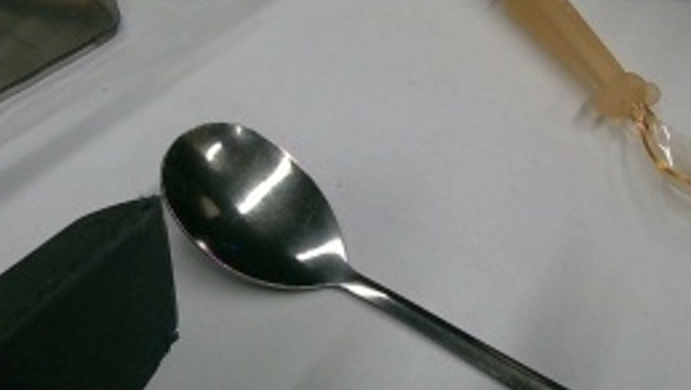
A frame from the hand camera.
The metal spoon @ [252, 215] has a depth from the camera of 145 mm.
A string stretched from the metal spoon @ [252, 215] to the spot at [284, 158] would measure 18 mm.
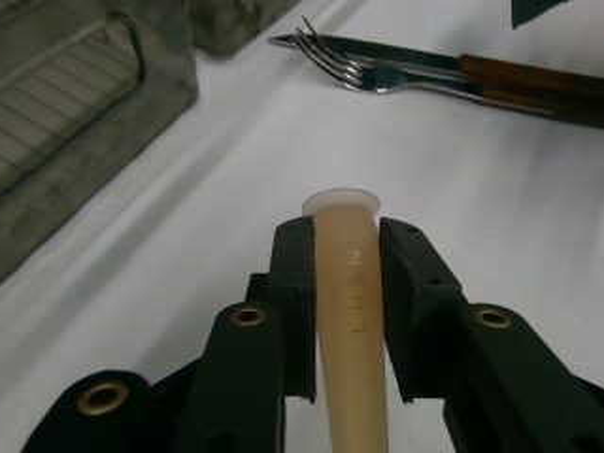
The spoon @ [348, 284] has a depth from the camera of 91 mm.
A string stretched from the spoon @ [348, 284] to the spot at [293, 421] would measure 66 mm.
